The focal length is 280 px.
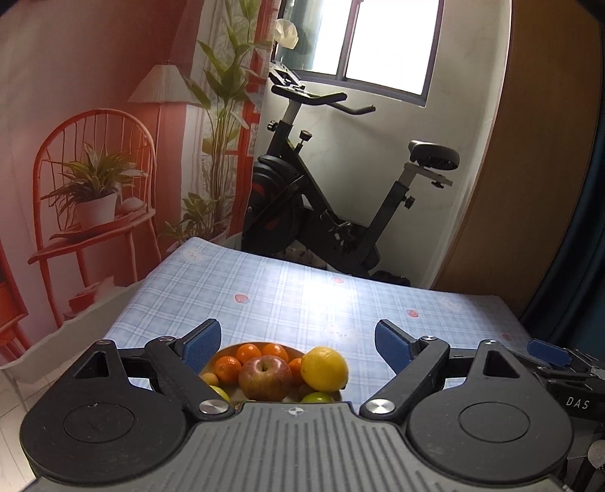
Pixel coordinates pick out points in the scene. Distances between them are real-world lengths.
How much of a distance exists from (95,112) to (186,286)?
0.525 metres

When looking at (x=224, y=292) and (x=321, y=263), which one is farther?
(x=321, y=263)

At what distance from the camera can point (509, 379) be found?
5.9cm

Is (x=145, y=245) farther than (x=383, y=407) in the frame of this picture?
Yes

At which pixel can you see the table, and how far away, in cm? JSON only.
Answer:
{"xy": [302, 303], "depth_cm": 52.9}

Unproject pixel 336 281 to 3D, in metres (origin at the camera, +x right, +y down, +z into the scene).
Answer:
(0.086, 0.055, 0.614)

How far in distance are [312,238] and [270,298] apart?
827mm

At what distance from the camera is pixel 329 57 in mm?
1323

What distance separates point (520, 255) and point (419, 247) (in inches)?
29.69

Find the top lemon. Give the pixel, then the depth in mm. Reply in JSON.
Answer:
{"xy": [324, 369], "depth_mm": 317}

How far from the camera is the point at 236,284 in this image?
0.542 metres

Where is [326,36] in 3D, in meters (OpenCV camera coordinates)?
(0.171, -1.269, 1.272)

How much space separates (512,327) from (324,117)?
4.151 feet

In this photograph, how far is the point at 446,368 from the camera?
0.090 meters

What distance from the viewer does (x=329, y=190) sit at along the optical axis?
147.9cm

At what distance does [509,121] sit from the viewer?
0.514m

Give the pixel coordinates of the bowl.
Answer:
[223, 354]

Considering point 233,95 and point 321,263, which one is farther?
point 321,263

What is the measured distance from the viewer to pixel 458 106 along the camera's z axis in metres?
1.022

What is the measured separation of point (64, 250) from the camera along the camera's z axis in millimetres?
595
